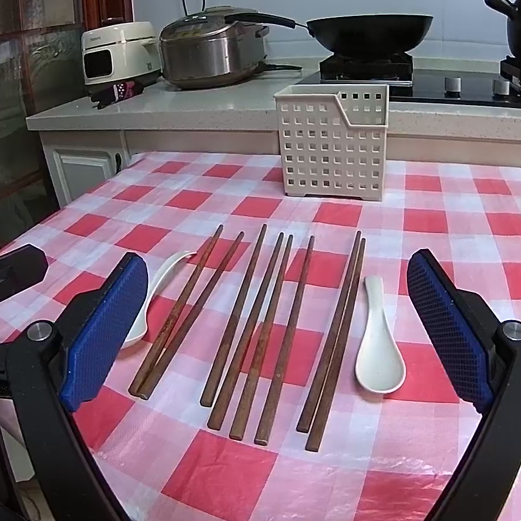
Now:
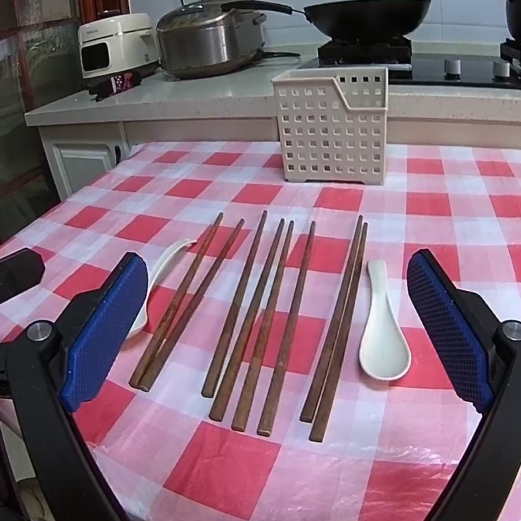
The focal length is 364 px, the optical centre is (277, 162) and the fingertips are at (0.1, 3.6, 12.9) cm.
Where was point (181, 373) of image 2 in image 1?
[180, 382]
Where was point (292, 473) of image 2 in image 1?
[287, 482]
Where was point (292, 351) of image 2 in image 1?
[290, 363]
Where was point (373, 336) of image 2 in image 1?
[369, 350]
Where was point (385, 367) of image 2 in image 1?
[380, 380]
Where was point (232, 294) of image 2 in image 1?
[231, 306]
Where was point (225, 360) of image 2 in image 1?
[224, 371]
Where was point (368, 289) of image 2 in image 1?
[365, 304]
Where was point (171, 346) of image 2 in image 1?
[171, 355]
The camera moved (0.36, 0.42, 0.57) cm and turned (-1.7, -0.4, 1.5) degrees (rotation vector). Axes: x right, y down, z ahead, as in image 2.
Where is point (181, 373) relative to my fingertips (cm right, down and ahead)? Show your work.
Match in image 1: (180, 382)
Lens distortion: too large to triangulate
Estimated depth: about 22.8 cm
Right of the camera: about -7.1 cm
Down from the camera: about 15.6 cm
Offset = (right, down, depth) - fingertips = (-7.1, 15.6, 22.8) - (0.1, 3.6, 12.9) = (-7.2, 12.0, 9.9) cm
If I closed now, would that point be between the fingertips? no
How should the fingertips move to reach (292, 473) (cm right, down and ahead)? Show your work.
Match in image 1: (287, 482)
Lens distortion: too large to triangulate
Estimated depth: about 15.1 cm
Right of the camera: about 0.8 cm
Down from the camera: about 17.9 cm
Offset = (right, down, depth) - fingertips = (0.8, 17.9, 15.1) - (0.1, 3.6, 12.9) = (0.7, 14.3, 2.2) cm
If I closed now, would that point be between the fingertips? no
